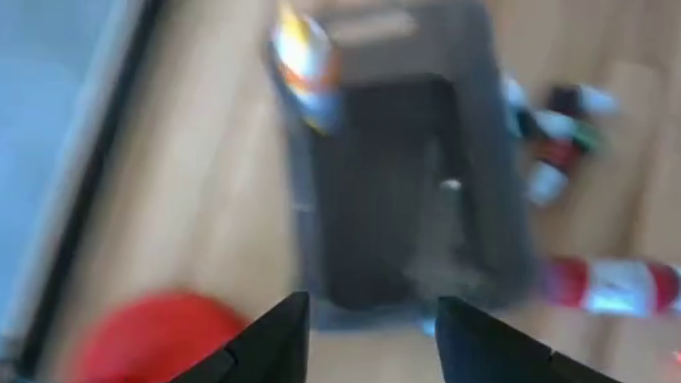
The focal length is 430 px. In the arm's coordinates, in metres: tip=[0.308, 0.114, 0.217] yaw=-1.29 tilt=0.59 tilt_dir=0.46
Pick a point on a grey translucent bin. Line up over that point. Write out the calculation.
Grey translucent bin: at (406, 186)
Going straight down, the gripper lands at: (391, 333)
Error right in the image ~ 0.014 m
Error up in the image ~ 0.108 m
Image right, in the arm's axes = (cos(yaw), sin(yaw)) = (cos(-1.29), sin(-1.29)) = (0.277, -0.961)
Image up, in the arm's axes = (-sin(yaw), cos(yaw)) = (0.961, 0.277)
Move = error right * image right + error up * image up = 0.014 * (0.277, -0.961) + 0.108 * (0.961, 0.277) = (0.108, 0.016) m
Goal = tip + move = (0.308, 0.114) + (0.108, 0.016) = (0.416, 0.130) m
Length of the move = sqrt(0.108**2 + 0.016**2) = 0.109 m
Already lined up (within 0.02 m)? 0.109 >= 0.02, so no
